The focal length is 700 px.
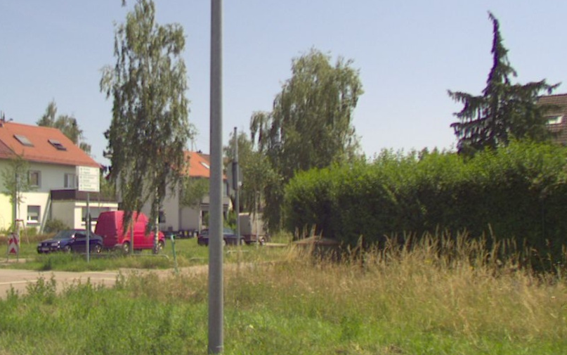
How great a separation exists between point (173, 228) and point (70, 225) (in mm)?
19473

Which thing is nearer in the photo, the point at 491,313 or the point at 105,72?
the point at 491,313

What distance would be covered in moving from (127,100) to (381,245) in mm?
11163

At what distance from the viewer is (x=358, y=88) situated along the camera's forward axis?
4206cm

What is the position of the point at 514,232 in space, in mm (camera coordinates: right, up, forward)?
(5112, -1242, 17655)

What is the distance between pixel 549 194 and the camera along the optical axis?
17.4 meters

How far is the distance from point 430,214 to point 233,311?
29.4 feet

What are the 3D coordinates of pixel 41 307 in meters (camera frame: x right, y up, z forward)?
(-3.70, -1.96, 10.30)

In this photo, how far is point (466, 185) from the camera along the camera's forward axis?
720 inches

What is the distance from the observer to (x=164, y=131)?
2600 cm

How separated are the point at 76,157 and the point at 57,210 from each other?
24.8 ft

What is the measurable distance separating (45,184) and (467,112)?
105ft

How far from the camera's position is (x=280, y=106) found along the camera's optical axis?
1721 inches

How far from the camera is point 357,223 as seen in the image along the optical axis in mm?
21564

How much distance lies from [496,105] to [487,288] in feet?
102

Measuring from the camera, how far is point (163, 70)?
2520cm

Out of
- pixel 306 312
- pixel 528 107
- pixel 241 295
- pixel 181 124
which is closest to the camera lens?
pixel 306 312

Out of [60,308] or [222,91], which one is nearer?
[222,91]

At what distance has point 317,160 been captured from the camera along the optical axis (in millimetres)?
43181

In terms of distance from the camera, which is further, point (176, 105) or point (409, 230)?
point (176, 105)

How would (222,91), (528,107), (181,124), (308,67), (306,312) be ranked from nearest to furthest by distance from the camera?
(222,91)
(306,312)
(181,124)
(528,107)
(308,67)

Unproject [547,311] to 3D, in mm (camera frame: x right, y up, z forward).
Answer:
(2907, -1490, 8811)

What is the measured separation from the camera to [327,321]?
969cm
